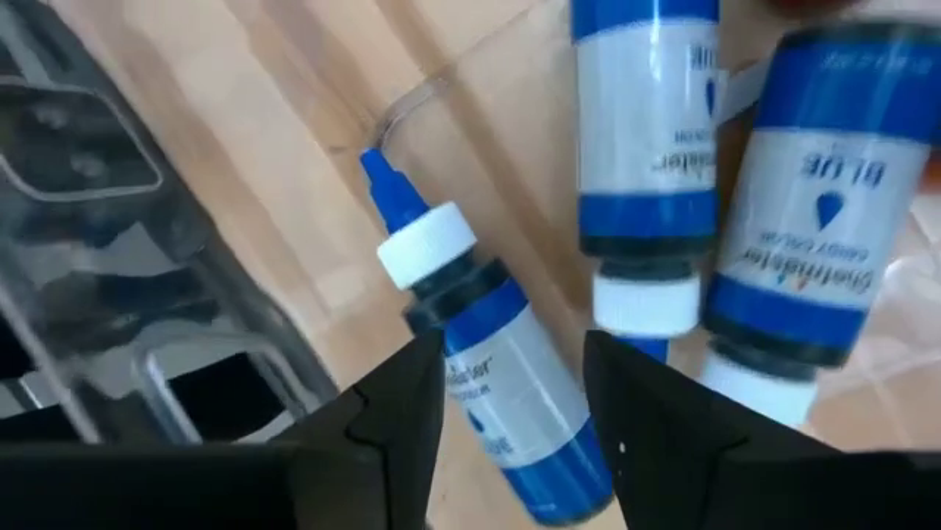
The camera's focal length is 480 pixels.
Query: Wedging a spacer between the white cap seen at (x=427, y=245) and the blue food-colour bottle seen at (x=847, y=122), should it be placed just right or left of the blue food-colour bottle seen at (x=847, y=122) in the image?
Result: left
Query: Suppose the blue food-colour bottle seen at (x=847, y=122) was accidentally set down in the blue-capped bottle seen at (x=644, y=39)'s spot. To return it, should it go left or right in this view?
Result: right
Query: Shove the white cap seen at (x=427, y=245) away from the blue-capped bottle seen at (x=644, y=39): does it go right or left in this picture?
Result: left
